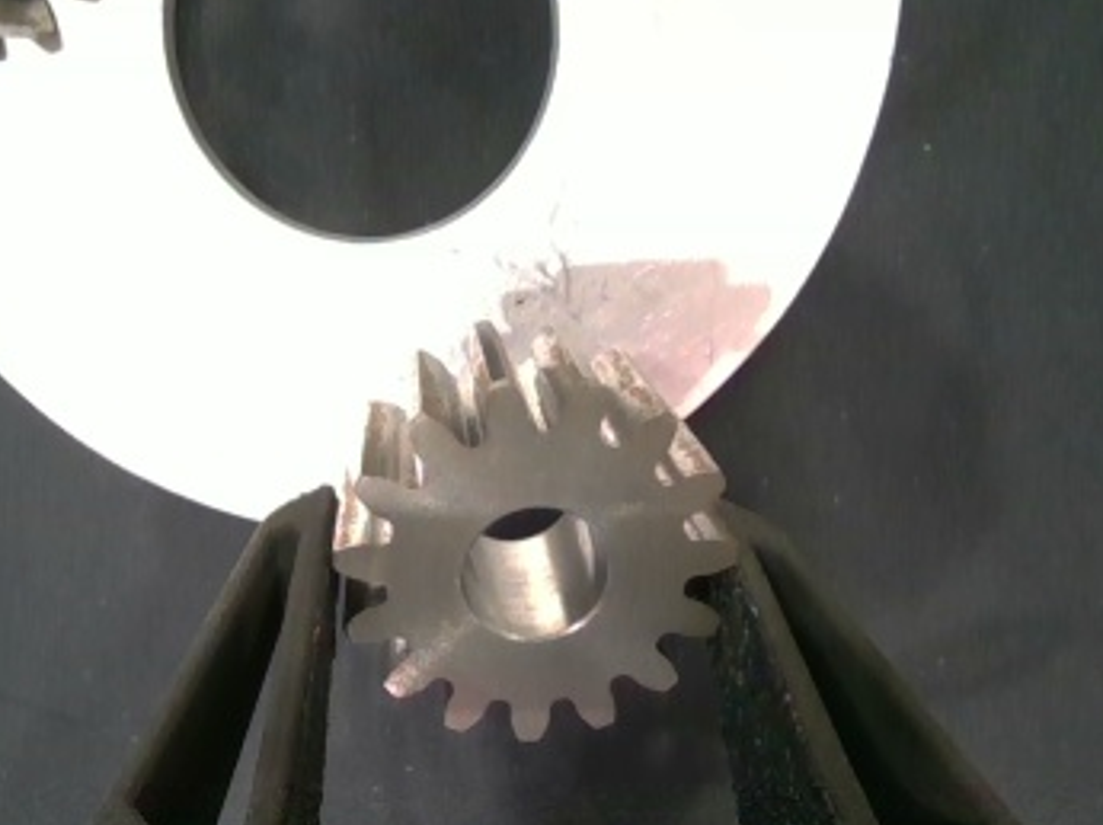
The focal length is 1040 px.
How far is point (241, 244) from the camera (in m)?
0.14
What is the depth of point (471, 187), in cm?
14.6
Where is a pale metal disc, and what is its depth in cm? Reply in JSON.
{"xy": [196, 327], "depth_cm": 14.8}
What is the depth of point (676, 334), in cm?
15.2
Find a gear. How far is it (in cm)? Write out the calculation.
Position in the image: (580, 513)
Opposite edges: (345, 488), (685, 581)
Size in the image = sqrt((685 - 345)^2 + (581 - 488)^2) = 352 px
Physical size: about 3.7 cm
Distance from the camera = focal length * physical size / size in the image = 1040 * 3.7 / 352 = 10.9 cm
